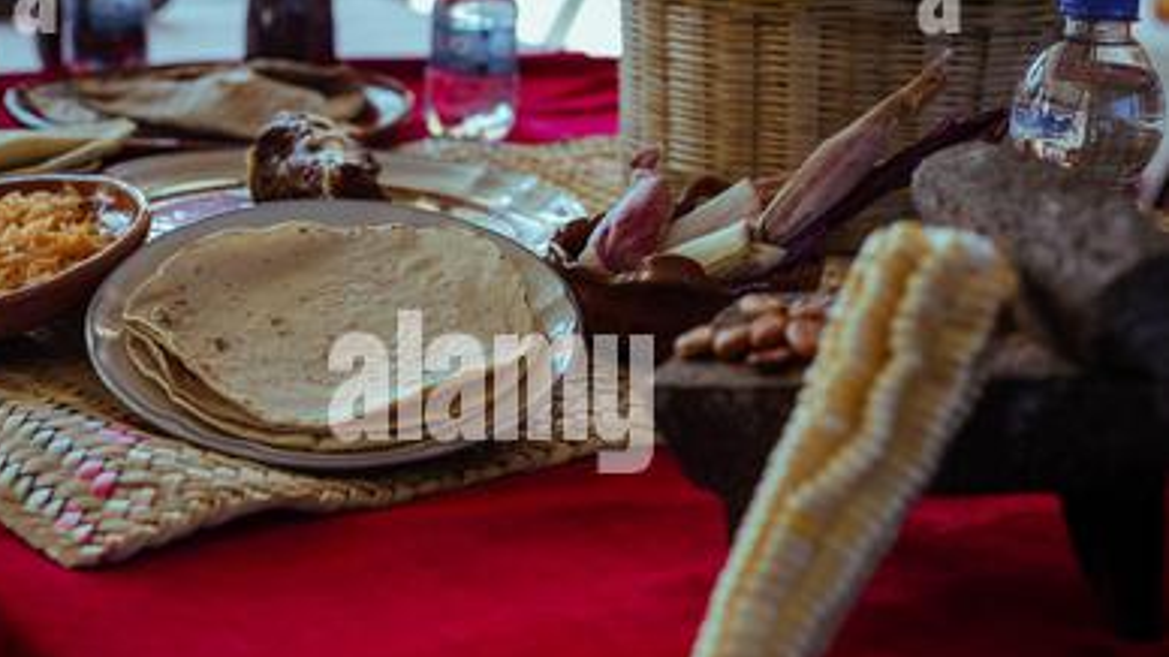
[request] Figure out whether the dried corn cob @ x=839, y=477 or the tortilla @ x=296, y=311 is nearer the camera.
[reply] the dried corn cob
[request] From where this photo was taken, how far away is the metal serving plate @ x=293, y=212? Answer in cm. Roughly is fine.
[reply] about 117cm
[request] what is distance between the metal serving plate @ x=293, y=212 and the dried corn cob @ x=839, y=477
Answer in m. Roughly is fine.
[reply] about 0.43m
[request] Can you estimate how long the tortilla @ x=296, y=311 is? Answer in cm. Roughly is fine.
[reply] about 17cm
